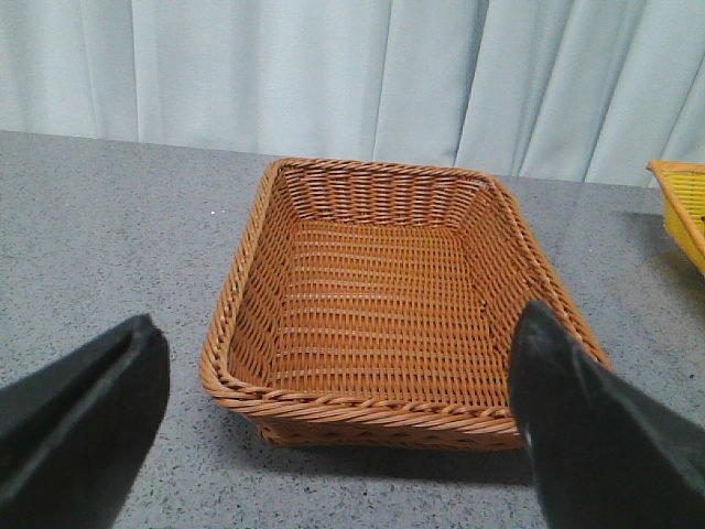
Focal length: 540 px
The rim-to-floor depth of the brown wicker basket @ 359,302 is 5.6 cm.
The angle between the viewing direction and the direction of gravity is 57°.
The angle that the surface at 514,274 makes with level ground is 62°.
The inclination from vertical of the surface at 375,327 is 89°.
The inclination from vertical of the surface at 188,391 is 90°.
